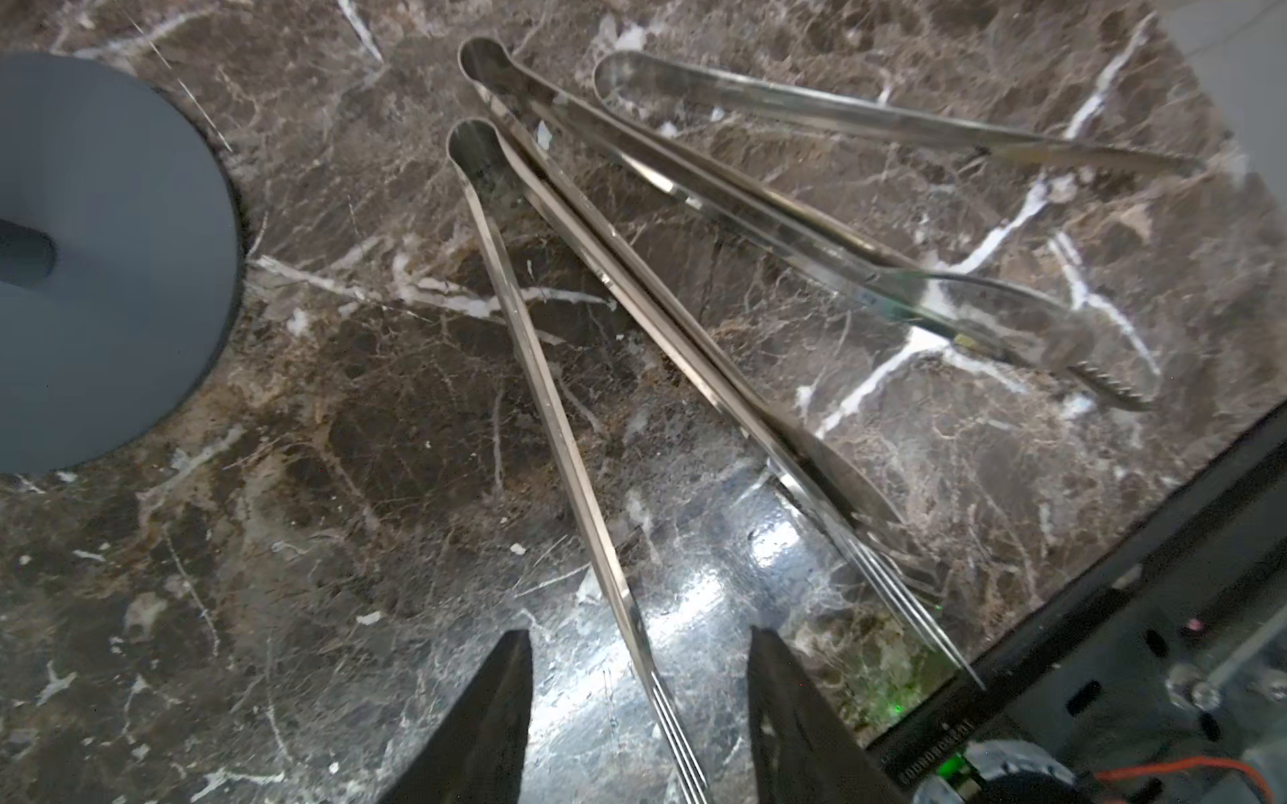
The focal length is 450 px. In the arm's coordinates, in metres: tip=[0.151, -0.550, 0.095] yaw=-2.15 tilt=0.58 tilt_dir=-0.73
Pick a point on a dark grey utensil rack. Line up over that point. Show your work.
Dark grey utensil rack: pixel (104, 279)
Spot straight below the gripper: (619, 566)
Offset right in the picture ~ -0.184 m
Offset up in the picture ~ 0.098 m
Picture right, in the arm's axes = (cos(yaw), sin(yaw)) = (cos(-2.15), sin(-2.15)) = (-0.547, -0.837)
Picture up, in the arm's axes = (-sin(yaw), cos(yaw)) = (0.837, -0.547)
Move = offset right * picture right + offset up * picture up = -0.184 * (-0.547, -0.837) + 0.098 * (0.837, -0.547) = (0.183, 0.100) m
Goal = tip + move = (0.151, -0.550) + (0.183, 0.100) = (0.334, -0.450) m
Length of the move = sqrt(0.183**2 + 0.100**2) = 0.209 m
Lined up already (within 0.02 m)? 0.209 >= 0.02, so no
